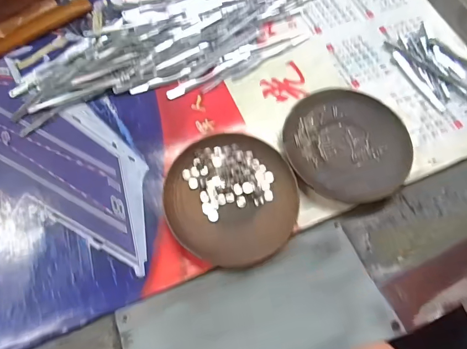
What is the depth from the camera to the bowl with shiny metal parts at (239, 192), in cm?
31.3
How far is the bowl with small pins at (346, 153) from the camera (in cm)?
33.8
